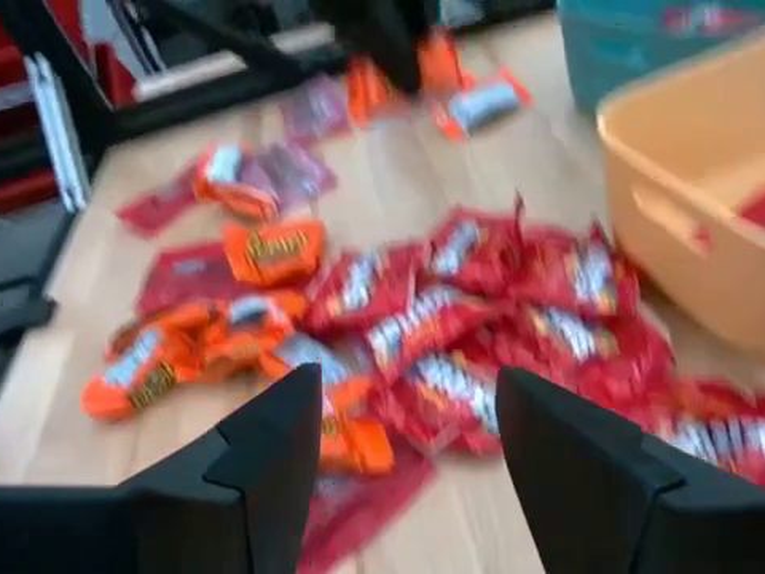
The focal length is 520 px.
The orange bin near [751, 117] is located 0.304 m from the end effector's fingertips.
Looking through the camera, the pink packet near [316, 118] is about 0.504 m away.
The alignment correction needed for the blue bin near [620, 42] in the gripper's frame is 0.155 m to the right and 0.089 m up.
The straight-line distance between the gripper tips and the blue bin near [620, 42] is 0.323 m.
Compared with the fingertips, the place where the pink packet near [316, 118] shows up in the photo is higher.
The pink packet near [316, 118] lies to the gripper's left.
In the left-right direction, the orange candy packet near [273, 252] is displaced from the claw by 0.071 m to the left.
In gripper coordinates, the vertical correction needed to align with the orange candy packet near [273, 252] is 0.043 m down.
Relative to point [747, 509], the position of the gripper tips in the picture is higher.
